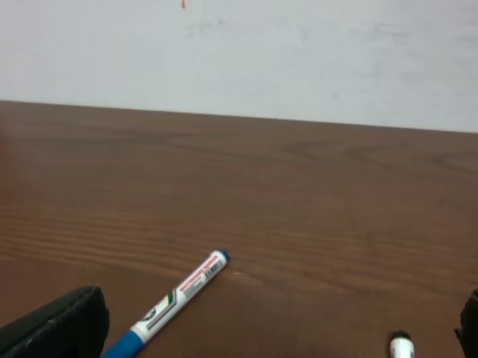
Input: To give the blue marker at pixel 137,337 more sideways clearance from the whiteboard marker at pixel 402,349, which way should the blue marker at pixel 137,337 be slid in the image, left or right?
Output: Left
Input: Which side should I shove the blue marker at pixel 137,337 from, left or right, so it slides out of the frame across the closer side edge?
Output: Right
Input: One statement says the whiteboard marker at pixel 402,349 is right of the image centre; another says it is left. Which should be rejected, the first or the second?
Output: The second
